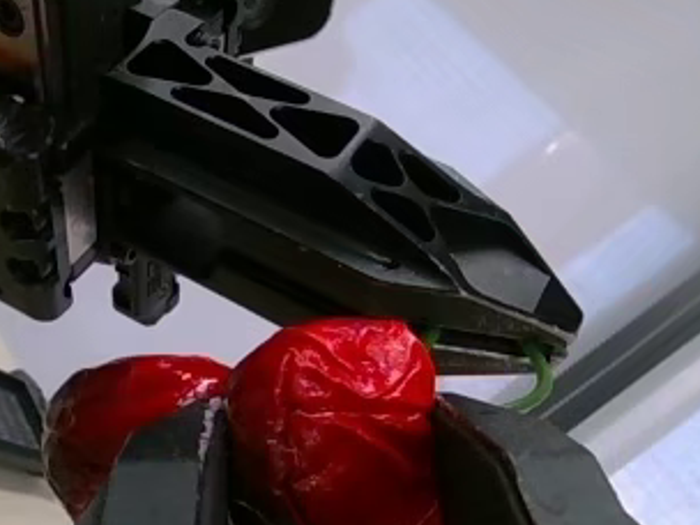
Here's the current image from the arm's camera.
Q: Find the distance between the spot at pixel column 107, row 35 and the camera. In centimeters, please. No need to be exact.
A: 13 cm
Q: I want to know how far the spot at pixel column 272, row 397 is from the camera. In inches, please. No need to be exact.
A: 4 in
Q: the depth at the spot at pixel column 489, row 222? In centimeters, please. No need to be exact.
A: 13 cm
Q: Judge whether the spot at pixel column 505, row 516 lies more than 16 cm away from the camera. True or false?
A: false
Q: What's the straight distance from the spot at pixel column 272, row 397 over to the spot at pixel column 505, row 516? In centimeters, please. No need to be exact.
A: 3 cm
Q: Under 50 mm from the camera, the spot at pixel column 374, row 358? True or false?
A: false
